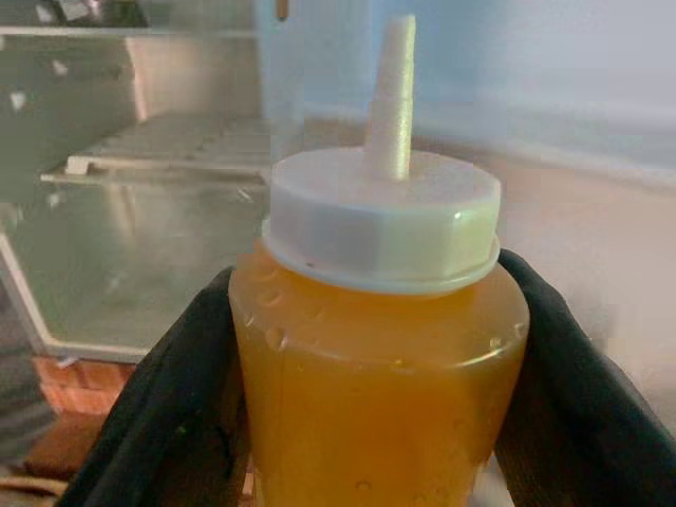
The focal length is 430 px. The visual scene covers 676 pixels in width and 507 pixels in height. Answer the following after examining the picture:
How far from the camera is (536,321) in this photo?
0.212 ft

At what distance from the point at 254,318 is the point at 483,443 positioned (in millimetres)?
41

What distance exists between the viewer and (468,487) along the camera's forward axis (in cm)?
7.1

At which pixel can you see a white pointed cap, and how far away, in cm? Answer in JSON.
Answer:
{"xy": [382, 217], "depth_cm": 5.5}

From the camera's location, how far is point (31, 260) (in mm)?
564

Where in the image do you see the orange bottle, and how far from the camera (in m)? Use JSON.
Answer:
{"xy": [380, 359], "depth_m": 0.055}

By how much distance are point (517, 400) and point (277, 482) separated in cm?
4.2

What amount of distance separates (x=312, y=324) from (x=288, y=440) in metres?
0.02

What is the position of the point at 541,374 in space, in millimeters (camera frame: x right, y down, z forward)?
(30, 18, 61)

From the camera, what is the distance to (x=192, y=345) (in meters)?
0.06

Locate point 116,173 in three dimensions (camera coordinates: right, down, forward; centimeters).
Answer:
(-28.7, -9.8, 55.8)

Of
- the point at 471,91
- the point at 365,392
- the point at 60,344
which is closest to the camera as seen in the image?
the point at 365,392

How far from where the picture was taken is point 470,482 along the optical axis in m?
0.07

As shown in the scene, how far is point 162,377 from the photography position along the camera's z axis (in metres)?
0.06

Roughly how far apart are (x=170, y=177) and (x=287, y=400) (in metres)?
0.53

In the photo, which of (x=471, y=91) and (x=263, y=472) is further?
(x=471, y=91)

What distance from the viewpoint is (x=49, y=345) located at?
619mm

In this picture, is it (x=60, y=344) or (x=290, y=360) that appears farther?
(x=60, y=344)

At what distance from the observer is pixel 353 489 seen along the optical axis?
6.6cm
